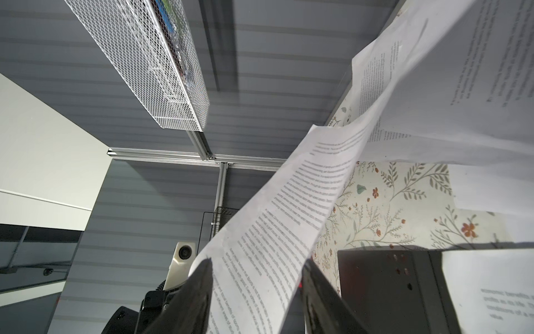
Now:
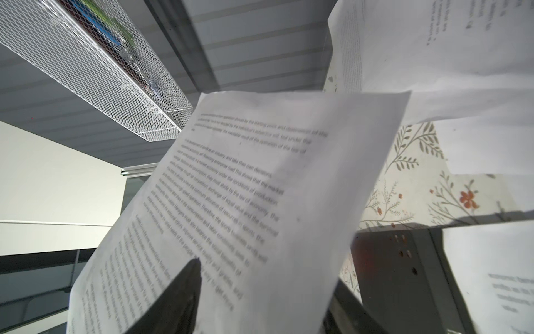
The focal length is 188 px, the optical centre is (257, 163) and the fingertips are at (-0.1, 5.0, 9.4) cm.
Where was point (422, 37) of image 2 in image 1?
[446, 98]
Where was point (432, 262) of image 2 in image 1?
[428, 279]
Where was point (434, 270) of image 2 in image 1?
[429, 286]
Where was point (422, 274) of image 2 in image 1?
[417, 289]
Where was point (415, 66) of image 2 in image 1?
[437, 118]
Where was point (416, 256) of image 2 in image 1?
[413, 273]
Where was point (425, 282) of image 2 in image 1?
[419, 296]
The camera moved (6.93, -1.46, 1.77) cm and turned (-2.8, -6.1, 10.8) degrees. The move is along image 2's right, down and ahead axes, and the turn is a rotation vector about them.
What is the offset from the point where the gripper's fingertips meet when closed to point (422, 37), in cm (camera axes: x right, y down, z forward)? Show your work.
Same point in image 1: (446, 98)
Lens distortion: small
With the camera's turn undone = (446, 98) rotated by (2.8, 6.1, -10.8) degrees = (477, 37)
Disparity in x = 477 − 422 = 55 px
Pixels from centre = 477 − 257 = 220 px
Depth = (focal length × move right − pixels from centre × move ahead) / disparity = (188 × 6.93 − 220 × 1.77) / 55 = (1302.84 − 389.4) / 55 = 913.44 / 55 = 16.6 cm
Right of the camera ≈ 14.6 cm
Down from the camera ≈ -10.4 cm
From the fingertips = (right, down, depth) − fingertips = (14.6, -10.4, 16.6) − (-0.1, 5.0, 9.4) = (14.7, -15.4, 7.2) cm
Between the fingers? no
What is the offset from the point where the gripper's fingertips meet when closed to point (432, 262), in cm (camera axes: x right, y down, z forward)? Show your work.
Same point in image 1: (428, 279)
Lens distortion: small
With the camera's turn undone = (428, 279) rotated by (2.8, 6.1, -10.8) degrees = (484, 241)
Disparity in x = 484 − 432 = 52 px
Pixels from centre = 484 − 257 = 227 px
Depth = (focal length × move right − pixels from centre × move ahead) / disparity = (188 × 6.93 − 227 × 1.77) / 52 = (1302.84 − 401.79) / 52 = 901.05 / 52 = 17.3 cm
Right of the camera ≈ 16.2 cm
Down from the camera ≈ 8.6 cm
From the fingertips = (right, down, depth) − fingertips = (16.2, 8.6, 17.3) − (-0.1, 5.0, 9.4) = (16.3, 3.6, 7.9) cm
Between the fingers? no
